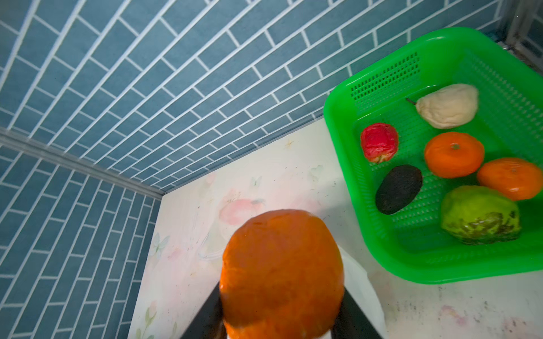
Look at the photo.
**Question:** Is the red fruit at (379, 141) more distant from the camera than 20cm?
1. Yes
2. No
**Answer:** 1

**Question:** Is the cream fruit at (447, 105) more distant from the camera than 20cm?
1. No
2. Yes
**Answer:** 2

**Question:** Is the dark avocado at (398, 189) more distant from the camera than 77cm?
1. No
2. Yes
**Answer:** 1

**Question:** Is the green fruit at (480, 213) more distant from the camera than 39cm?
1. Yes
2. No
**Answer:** 2

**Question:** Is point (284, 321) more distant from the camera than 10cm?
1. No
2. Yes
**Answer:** 1

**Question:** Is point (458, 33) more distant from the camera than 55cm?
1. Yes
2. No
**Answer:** 2

